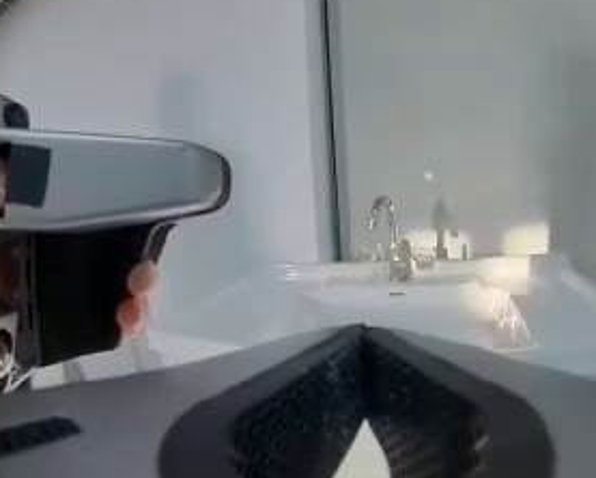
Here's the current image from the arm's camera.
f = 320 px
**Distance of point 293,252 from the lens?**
106.6cm

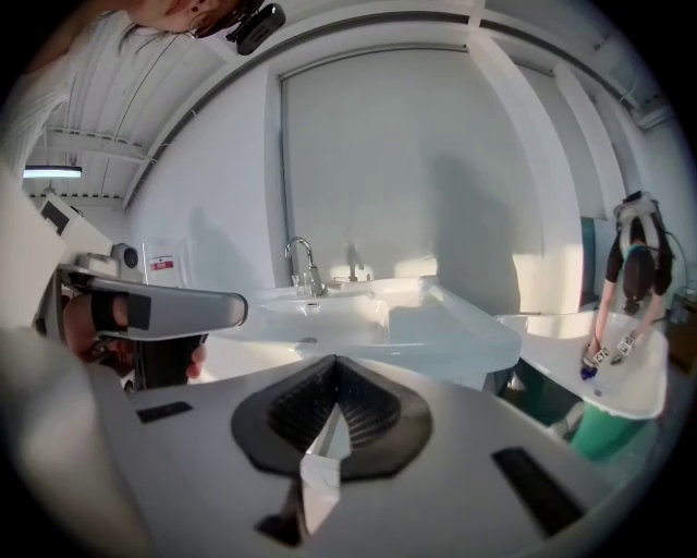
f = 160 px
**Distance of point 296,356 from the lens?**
24.9cm

